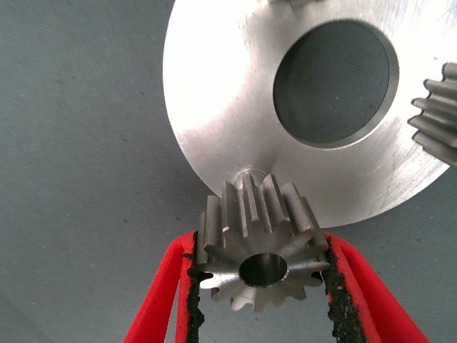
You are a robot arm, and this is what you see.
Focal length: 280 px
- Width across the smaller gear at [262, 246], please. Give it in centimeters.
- Roughly 3.9 cm.
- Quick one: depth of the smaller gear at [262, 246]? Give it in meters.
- It's 0.080 m away.
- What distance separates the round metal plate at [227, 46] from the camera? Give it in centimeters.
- Looks like 10.8 cm.
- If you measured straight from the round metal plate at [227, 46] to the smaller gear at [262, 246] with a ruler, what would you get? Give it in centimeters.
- Somewhere around 7.6 cm.
